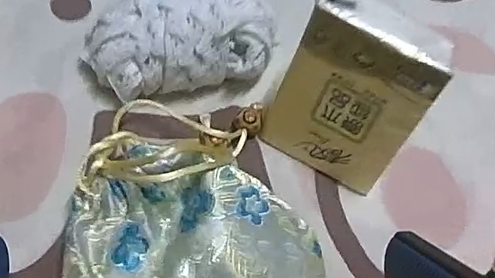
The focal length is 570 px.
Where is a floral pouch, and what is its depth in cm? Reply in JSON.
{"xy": [191, 275], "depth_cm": 18.5}
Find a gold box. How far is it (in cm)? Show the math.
Location: (365, 72)
Edge pixels: (294, 55), (417, 124)
Size in the image = sqrt((417 - 294)**2 + (124 - 55)**2) = 141 px
Physical size ~ 5.2 cm
Depth = focal length * physical size / size in the image = 570 * 5.2 / 141 = 21.0 cm
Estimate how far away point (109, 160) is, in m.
0.200
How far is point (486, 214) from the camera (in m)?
0.233
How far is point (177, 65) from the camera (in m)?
0.233
